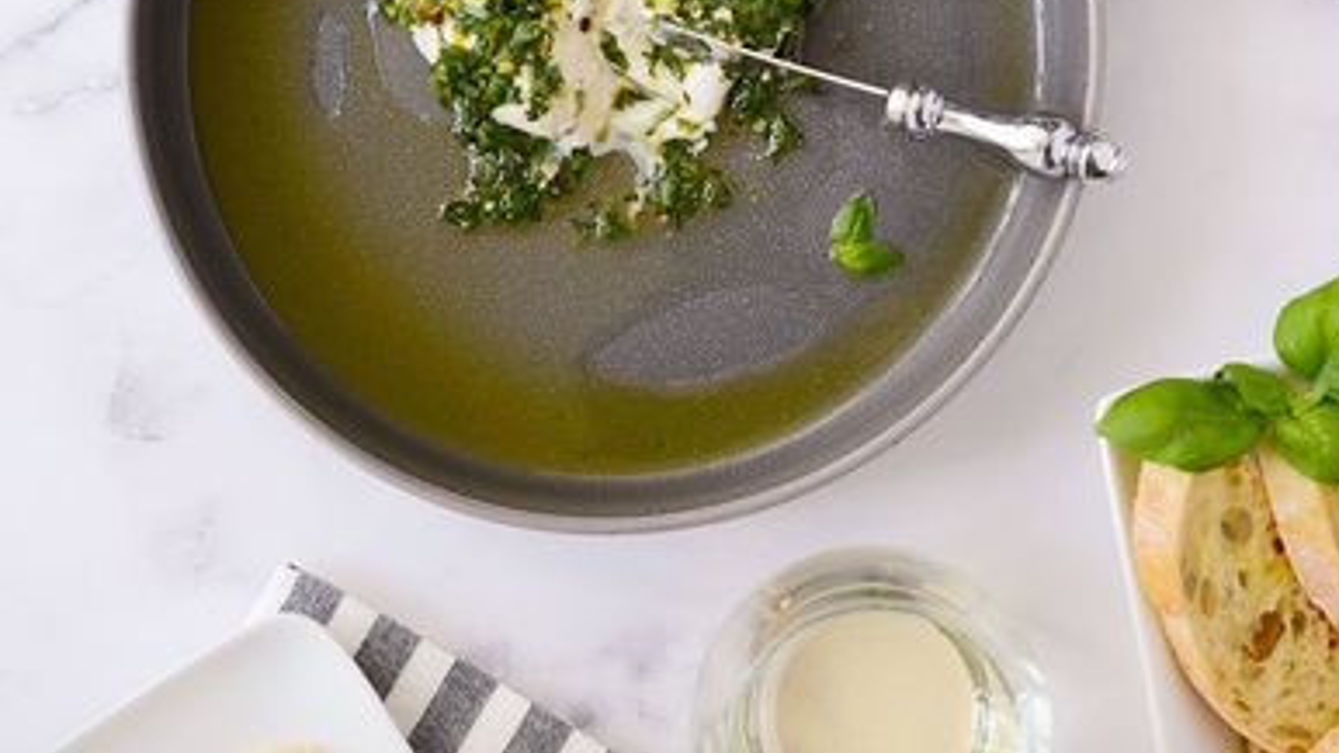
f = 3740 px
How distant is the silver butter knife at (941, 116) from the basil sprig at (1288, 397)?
12.4 cm
